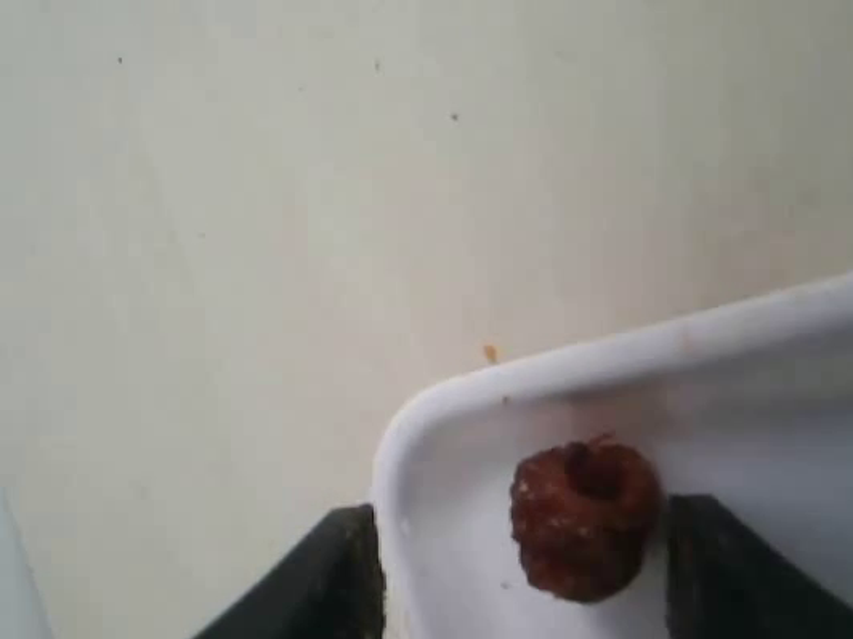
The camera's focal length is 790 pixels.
The white tray seen at (674, 345) within 0.02 m of the fingers' ends?
Answer:
No
